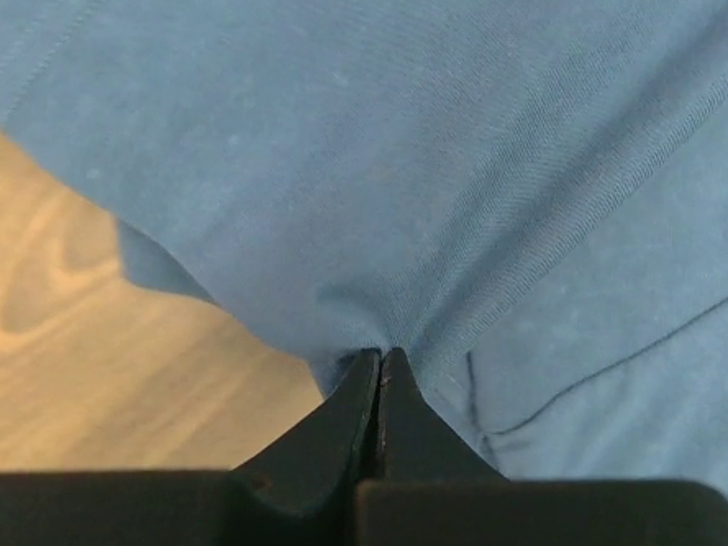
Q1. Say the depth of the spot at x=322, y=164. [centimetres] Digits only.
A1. 17

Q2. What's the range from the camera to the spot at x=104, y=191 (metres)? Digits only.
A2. 0.17

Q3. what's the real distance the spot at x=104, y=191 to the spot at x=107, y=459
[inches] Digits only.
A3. 3

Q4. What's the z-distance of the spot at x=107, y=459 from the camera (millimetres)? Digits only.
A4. 193

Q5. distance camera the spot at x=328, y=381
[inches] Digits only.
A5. 7

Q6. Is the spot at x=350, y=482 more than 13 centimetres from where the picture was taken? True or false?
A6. false

